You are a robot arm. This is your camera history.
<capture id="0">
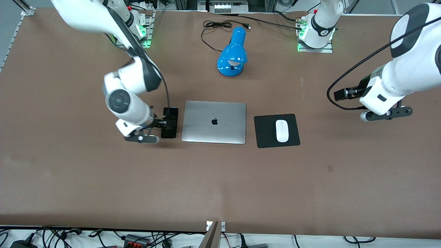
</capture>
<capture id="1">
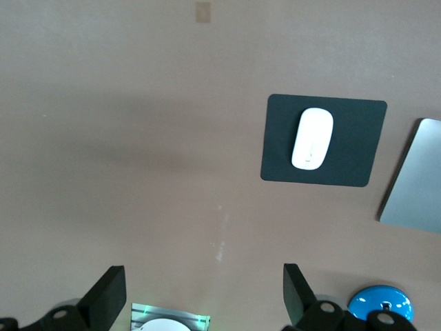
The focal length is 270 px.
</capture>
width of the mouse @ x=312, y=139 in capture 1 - 6.0 centimeters.
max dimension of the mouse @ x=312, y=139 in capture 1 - 11.1 centimeters.
